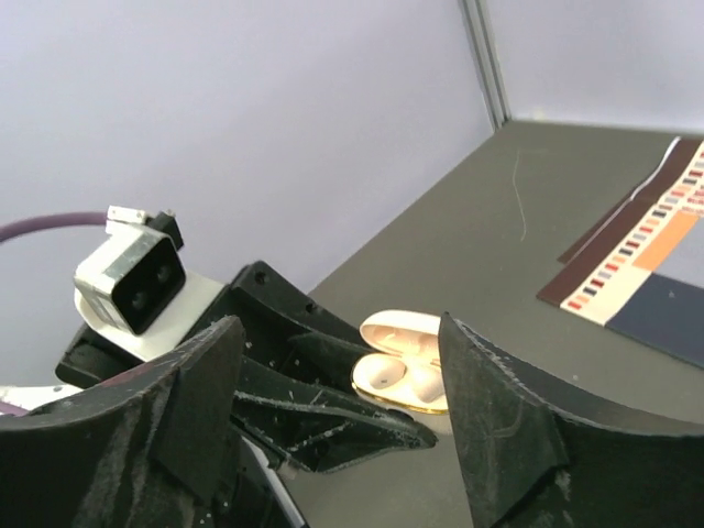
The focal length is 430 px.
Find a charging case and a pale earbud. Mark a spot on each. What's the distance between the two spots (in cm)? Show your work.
Charging case: at (399, 378), depth ≈ 18.9 cm
Pale earbud: at (380, 369), depth ≈ 19.6 cm
Gap across the image ≈ 0.9 cm
Depth gap = 19.6 - 18.9 = 0.7 cm
Straight-line distance = √(gap across the image² + depth gap²) = √(0.9² + 0.7²) = 1.1 cm
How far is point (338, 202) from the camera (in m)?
0.74
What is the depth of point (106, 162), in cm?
54.0
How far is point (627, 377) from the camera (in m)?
0.40
